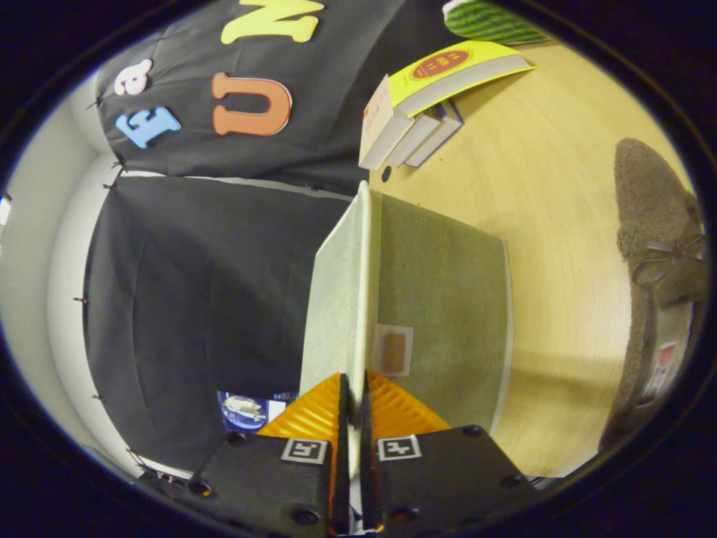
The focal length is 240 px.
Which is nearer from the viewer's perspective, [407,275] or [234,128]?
[407,275]

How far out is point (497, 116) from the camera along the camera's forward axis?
266 mm

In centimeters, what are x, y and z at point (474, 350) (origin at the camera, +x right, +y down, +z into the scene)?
(10.1, 7.9, 18.5)

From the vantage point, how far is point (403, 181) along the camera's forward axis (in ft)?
1.935

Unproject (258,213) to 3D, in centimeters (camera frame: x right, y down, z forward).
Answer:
(-44.8, -29.3, 102.1)

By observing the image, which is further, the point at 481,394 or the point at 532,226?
the point at 532,226

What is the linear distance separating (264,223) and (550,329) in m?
1.086

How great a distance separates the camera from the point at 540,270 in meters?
0.205

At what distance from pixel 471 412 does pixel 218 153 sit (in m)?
1.256

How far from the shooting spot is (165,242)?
90.2 cm

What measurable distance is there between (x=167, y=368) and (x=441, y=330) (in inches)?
51.13

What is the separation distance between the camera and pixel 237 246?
0.997 metres

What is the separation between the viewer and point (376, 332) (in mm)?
149

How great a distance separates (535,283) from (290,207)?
1038 millimetres

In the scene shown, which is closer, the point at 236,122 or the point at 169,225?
the point at 236,122

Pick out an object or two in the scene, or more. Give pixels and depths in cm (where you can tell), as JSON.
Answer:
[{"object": "grey-green fabric box", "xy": [447, 299], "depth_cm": 18.2}, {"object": "wooden table", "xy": [551, 172]}, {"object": "small tan label", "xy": [393, 351], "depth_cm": 15.0}]

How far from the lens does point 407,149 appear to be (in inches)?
16.83

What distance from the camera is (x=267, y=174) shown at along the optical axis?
103.9cm
